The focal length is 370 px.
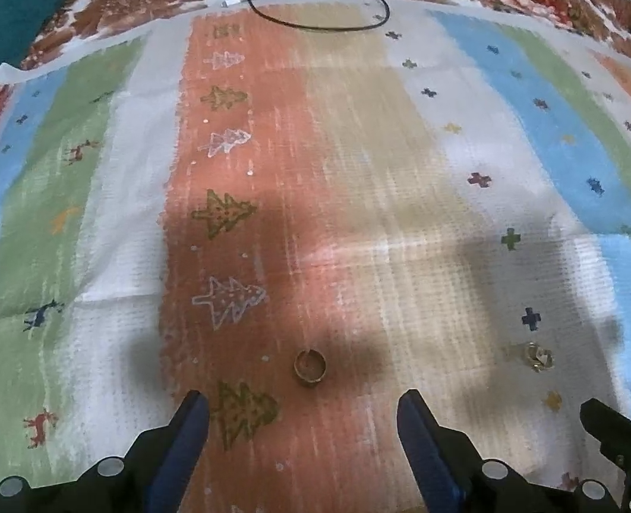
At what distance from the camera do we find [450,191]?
25.2cm

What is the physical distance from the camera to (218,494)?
0.15 m

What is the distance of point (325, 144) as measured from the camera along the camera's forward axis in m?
0.27

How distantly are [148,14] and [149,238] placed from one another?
0.44 m

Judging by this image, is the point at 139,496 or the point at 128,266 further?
the point at 128,266

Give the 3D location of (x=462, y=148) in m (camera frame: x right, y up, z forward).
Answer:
(0.120, 0.092, 0.276)

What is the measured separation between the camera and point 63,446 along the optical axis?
15.9cm

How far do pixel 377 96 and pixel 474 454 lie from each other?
0.30 meters

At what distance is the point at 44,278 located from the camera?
0.21 metres

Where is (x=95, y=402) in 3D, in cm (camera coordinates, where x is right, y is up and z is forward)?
(-12.9, -8.2, 17.3)

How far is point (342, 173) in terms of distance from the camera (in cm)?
25.9

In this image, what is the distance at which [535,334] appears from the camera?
0.20 metres

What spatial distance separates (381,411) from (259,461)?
0.228 ft

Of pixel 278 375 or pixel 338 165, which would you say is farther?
pixel 338 165

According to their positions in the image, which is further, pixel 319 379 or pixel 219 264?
pixel 219 264

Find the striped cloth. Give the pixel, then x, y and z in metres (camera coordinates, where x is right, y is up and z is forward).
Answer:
(356, 165), at (0.030, 0.067, 0.263)

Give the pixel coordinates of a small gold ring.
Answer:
(309, 367)

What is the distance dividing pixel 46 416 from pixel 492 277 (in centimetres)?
30.3

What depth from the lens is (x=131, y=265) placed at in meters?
0.22
